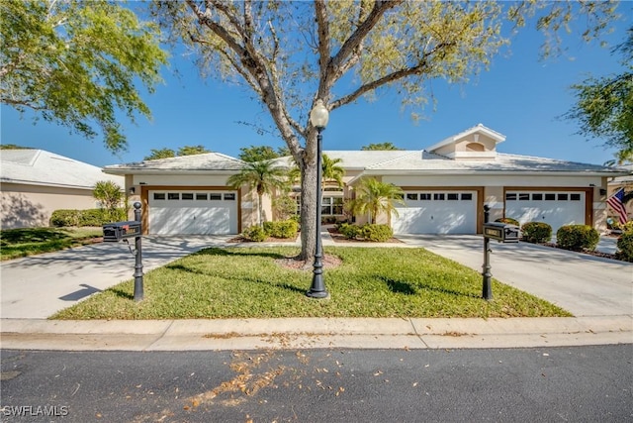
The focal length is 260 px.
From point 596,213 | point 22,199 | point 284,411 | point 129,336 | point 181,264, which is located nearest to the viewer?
point 284,411

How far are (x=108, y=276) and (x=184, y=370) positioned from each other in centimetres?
483

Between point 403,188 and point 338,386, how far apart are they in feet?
40.2

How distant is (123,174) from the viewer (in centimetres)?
1309

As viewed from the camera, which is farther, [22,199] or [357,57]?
[22,199]

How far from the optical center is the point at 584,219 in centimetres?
1372

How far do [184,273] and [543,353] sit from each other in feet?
22.0

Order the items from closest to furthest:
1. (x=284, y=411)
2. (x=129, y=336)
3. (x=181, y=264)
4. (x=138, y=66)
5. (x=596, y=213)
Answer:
(x=284, y=411) → (x=129, y=336) → (x=181, y=264) → (x=138, y=66) → (x=596, y=213)

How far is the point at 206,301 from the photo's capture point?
15.0 ft

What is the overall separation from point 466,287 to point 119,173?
50.4 feet

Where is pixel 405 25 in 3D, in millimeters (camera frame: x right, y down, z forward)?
(2607, -5476, 7672)

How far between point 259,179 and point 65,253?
7474mm

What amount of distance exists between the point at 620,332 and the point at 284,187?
11.6 meters

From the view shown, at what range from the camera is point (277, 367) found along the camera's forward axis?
3010mm

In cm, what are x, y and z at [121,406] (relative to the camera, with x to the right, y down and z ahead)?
(-182, 181, 242)

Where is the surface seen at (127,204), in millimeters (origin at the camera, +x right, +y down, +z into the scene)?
(-9673, -354, 13305)

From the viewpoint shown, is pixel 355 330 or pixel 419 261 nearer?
pixel 355 330

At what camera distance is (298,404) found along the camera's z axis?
2.46 metres

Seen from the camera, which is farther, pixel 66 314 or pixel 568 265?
pixel 568 265

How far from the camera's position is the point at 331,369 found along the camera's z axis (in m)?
2.99

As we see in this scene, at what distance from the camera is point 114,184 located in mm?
15922

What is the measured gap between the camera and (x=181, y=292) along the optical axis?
16.4 feet

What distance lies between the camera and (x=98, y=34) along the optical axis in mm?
9555
